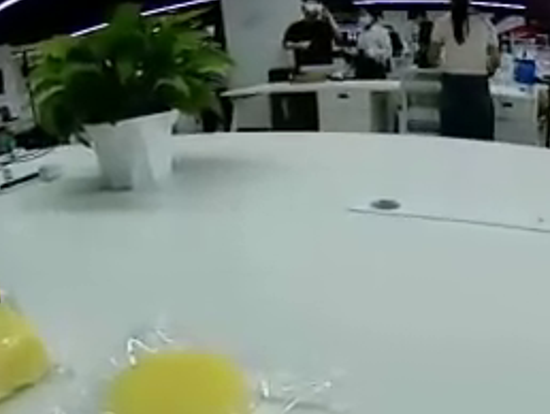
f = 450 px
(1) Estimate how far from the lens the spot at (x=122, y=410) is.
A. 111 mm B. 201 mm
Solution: B.
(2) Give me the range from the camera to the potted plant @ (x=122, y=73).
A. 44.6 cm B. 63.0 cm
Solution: B.
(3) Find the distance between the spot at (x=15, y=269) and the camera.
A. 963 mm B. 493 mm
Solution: B.
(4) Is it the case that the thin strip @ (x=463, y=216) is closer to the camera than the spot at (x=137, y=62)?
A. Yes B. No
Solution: A.
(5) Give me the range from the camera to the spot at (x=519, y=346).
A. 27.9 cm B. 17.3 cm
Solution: A.
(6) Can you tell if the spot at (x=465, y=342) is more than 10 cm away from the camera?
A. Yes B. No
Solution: A.
